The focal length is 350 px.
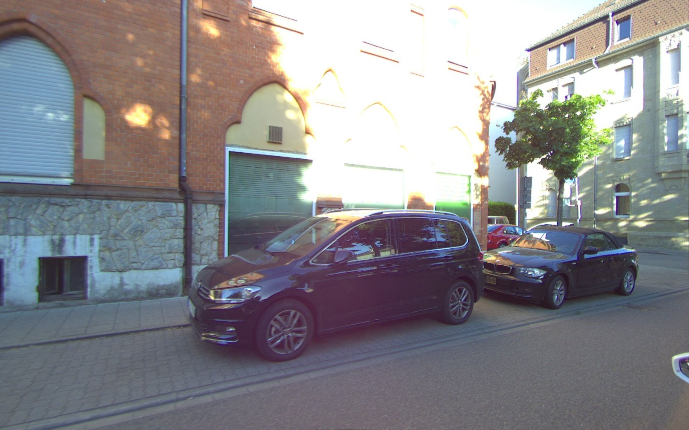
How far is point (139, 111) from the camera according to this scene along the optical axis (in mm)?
6126

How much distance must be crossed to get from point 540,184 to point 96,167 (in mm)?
27890

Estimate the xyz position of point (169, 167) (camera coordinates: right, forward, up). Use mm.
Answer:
(-3188, 6358, 869)

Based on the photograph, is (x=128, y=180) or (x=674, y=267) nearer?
(x=128, y=180)

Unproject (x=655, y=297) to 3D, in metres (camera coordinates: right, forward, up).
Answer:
(6.30, 7.22, -1.58)

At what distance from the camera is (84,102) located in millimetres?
5765

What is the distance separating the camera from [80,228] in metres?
5.66

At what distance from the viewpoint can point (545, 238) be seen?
331 inches

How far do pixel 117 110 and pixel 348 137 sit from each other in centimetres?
473

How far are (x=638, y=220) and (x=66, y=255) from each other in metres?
27.2

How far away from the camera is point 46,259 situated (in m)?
5.62

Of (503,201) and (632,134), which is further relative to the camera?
(503,201)

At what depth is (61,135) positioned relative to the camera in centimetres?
574

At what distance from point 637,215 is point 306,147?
22900 millimetres

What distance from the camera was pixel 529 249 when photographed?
271 inches

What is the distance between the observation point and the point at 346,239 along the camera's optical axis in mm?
5691

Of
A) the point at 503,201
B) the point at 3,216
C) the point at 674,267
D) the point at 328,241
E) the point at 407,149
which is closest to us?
the point at 328,241

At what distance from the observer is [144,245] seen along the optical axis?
6.13 m

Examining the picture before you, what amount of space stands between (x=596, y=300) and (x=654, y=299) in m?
1.33

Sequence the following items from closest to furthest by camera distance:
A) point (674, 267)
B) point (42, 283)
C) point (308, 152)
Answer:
1. point (42, 283)
2. point (308, 152)
3. point (674, 267)

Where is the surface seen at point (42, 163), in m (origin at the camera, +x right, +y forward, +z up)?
(-4.85, 5.61, 0.83)

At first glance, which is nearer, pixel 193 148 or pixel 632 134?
pixel 193 148

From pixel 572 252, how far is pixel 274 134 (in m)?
6.46
